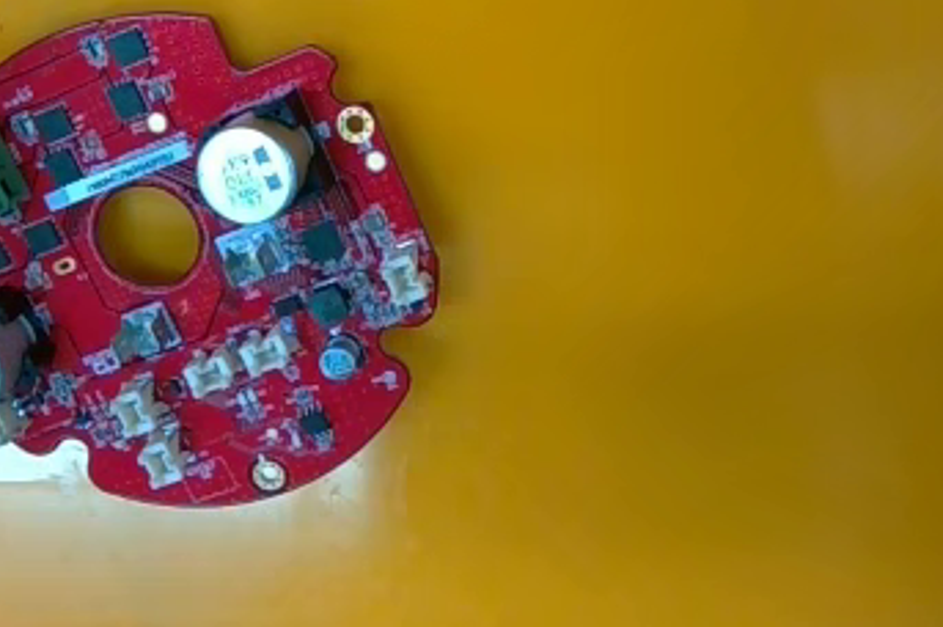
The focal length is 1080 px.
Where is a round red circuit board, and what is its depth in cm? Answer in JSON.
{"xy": [169, 257], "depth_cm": 19.2}
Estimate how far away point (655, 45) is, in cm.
18.0
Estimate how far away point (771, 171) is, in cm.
19.0
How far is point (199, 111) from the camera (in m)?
0.18
